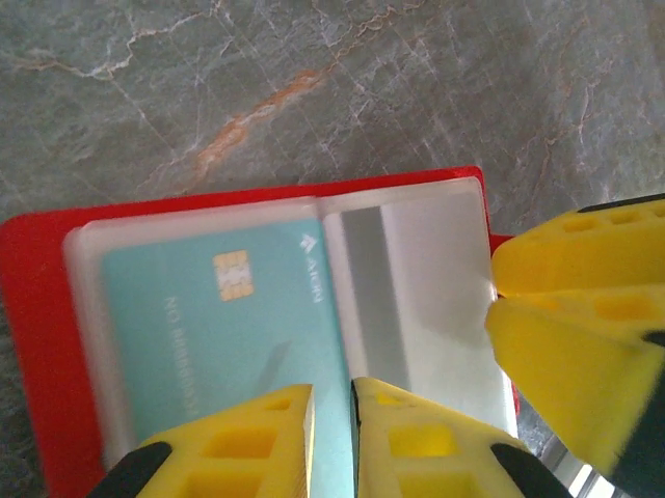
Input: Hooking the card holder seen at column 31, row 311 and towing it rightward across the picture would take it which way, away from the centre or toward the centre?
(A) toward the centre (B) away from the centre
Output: A
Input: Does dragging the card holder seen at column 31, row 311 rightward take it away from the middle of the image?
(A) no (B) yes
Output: A
